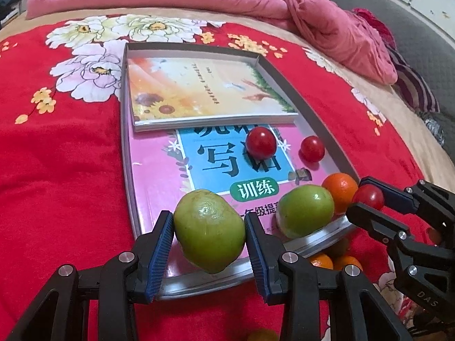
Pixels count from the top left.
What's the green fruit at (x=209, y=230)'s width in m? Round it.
0.04 metres

